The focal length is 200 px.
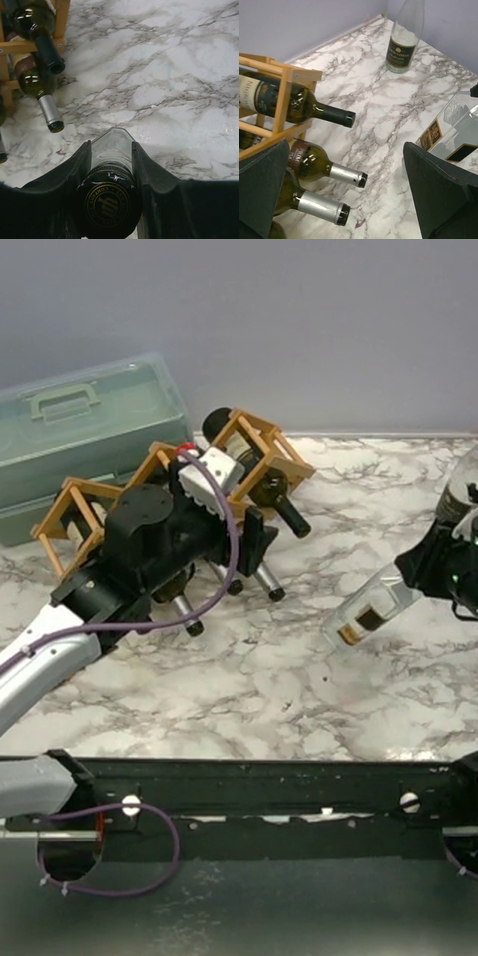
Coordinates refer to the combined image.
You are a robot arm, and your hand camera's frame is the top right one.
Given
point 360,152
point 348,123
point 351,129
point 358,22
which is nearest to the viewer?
point 348,123

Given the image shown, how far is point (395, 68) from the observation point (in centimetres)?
61.3

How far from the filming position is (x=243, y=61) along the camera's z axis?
299 millimetres

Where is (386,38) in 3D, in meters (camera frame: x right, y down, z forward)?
(0.105, -0.304, 0.731)

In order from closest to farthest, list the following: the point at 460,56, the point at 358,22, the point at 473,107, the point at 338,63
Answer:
the point at 473,107 → the point at 338,63 → the point at 460,56 → the point at 358,22

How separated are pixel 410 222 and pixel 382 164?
13.4 cm

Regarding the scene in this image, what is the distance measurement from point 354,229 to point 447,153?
0.240 metres

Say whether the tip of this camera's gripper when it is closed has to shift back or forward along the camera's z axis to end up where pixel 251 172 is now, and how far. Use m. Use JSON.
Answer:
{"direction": "back", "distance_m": 0.054}

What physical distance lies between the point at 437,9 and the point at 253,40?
1.973 feet

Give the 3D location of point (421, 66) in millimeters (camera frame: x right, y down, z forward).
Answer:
(211, -180, 660)

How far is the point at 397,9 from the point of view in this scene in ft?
2.609

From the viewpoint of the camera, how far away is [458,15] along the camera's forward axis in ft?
2.083

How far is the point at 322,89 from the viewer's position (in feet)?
1.907

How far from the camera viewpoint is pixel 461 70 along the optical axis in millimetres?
661

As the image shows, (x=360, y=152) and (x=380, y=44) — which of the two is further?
(x=380, y=44)

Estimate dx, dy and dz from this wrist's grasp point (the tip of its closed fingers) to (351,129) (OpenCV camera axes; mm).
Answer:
(-8, 5, 365)

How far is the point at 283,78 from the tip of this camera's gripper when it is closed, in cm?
19.0

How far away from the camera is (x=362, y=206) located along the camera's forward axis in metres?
0.415

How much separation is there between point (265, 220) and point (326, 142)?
381mm

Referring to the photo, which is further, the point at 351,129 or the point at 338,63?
the point at 338,63

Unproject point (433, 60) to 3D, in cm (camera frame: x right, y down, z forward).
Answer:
(25.9, -20.4, 67.9)

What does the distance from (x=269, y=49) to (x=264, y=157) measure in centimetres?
56.4

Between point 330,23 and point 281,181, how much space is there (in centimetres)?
66.0

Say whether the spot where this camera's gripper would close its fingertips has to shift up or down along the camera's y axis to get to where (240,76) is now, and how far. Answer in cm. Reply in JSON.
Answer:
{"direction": "up", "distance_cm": 9.7}

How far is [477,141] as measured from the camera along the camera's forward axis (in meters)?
0.295

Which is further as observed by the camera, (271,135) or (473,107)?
(271,135)

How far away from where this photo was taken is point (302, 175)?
342mm
